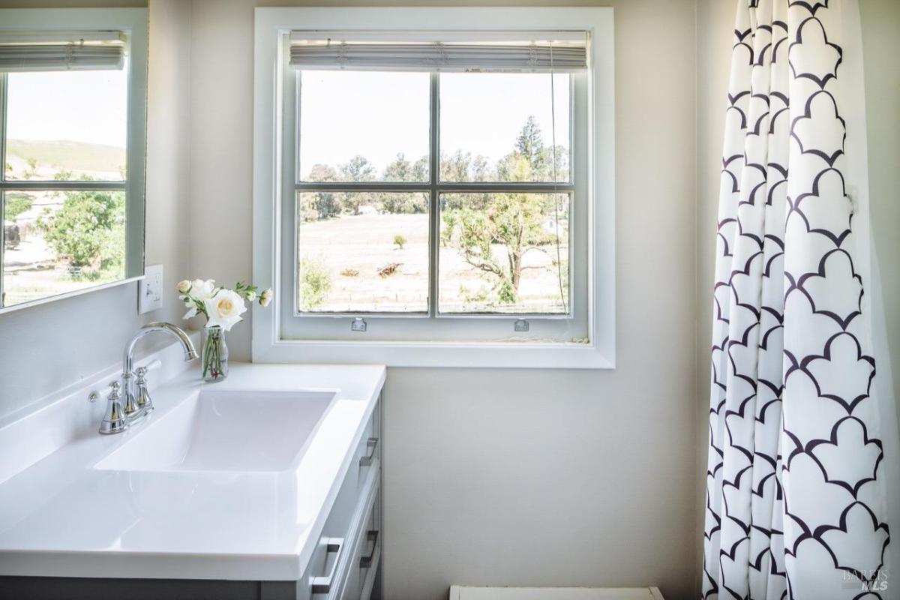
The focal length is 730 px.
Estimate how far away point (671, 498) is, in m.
2.00
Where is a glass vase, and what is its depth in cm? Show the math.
Location: (214, 355)
Edge pixels: (214, 326), (215, 380)
Span in the image = √((215 - 214)² + (380 - 326)²) = 54 px
True span ≈ 13.2 cm
Depth = focal length × true span / span in the image = 730 × 13.2 / 54 = 178.4 cm
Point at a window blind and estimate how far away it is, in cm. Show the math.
Location: (439, 50)
Edge pixels: (291, 50), (585, 50)
Span in the image = 585 - 291 = 294 px
True span ≈ 79.3 cm
Depth = focal length × true span / span in the image = 730 × 79.3 / 294 = 196.9 cm
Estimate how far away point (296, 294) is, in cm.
204.3
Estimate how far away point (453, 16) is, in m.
1.95
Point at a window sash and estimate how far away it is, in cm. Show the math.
Location: (433, 212)
Edge pixels: (292, 199), (573, 234)
Span in the image = √((573 - 292)² + (234 - 199)²) = 283 px
True span ≈ 77.8 cm
Depth = focal length × true span / span in the image = 730 × 77.8 / 283 = 200.7 cm
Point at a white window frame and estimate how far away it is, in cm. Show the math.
Location: (433, 350)
Edge pixels: (255, 139), (613, 250)
Span in the image = √((613 - 255)² + (250 - 139)²) = 375 px
True span ≈ 100.7 cm
Depth = focal length × true span / span in the image = 730 × 100.7 / 375 = 196.0 cm
